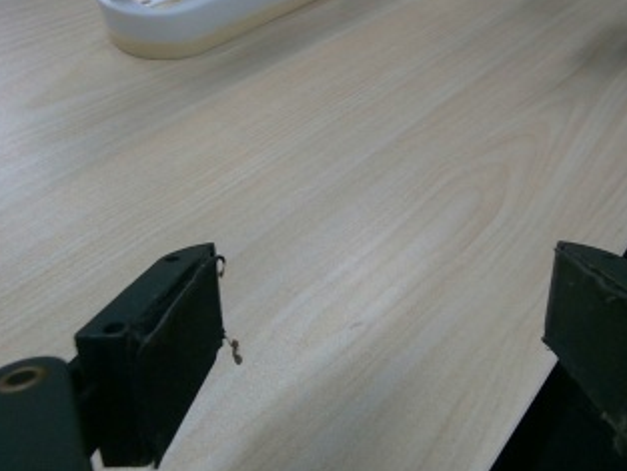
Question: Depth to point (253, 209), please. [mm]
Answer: 180 mm

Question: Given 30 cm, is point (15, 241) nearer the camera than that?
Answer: Yes

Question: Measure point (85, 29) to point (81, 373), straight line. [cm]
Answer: 25.4 cm

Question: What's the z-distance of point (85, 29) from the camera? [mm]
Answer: 257 mm

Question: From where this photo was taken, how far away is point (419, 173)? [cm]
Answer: 19.5 cm

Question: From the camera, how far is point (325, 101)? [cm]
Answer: 22.4 cm

